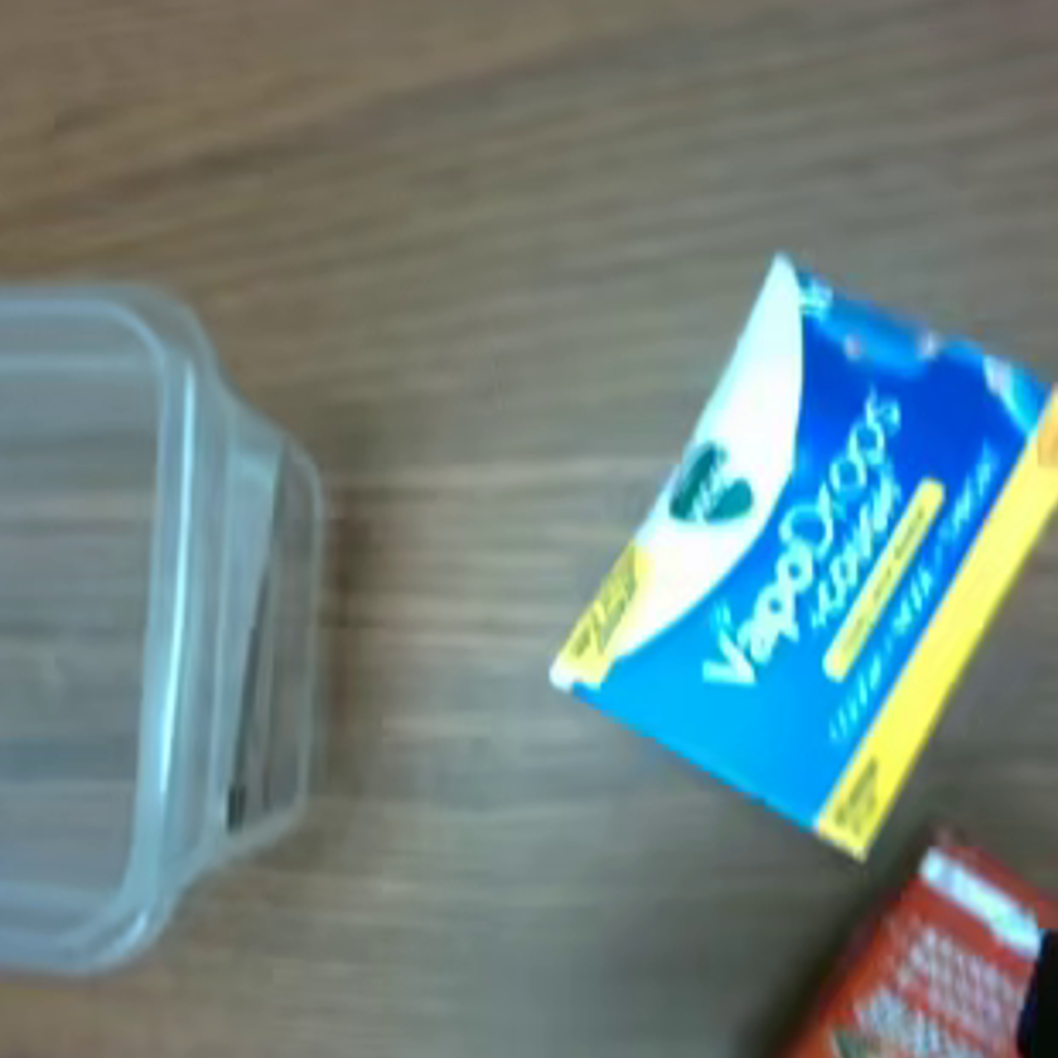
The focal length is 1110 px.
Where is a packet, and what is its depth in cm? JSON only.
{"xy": [776, 636], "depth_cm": 24.9}
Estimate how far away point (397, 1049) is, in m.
0.29
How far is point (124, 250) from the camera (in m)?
0.33
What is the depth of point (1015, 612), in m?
0.27
